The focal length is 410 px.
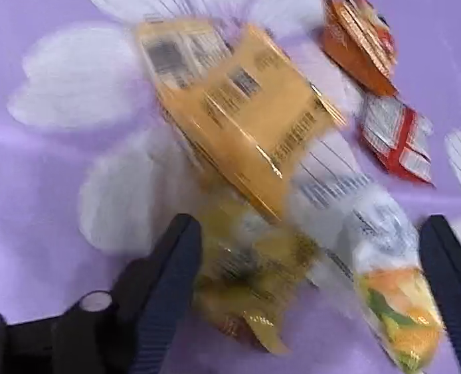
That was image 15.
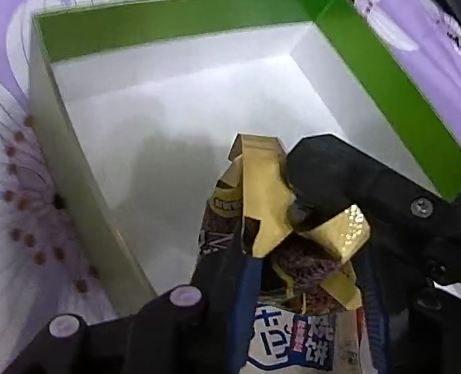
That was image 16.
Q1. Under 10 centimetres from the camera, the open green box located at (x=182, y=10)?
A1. No

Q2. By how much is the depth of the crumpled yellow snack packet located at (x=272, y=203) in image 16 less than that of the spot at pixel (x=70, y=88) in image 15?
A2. 10.2 centimetres

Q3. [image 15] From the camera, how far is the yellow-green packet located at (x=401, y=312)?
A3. 19.0 centimetres

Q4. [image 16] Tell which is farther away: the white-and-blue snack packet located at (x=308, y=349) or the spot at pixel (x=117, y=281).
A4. The white-and-blue snack packet located at (x=308, y=349)

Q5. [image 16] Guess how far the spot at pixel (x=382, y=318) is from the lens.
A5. 7.5 centimetres

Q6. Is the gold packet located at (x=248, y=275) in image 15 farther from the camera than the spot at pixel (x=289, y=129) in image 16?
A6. No

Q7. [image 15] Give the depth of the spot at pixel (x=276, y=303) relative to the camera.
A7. 15.7 centimetres

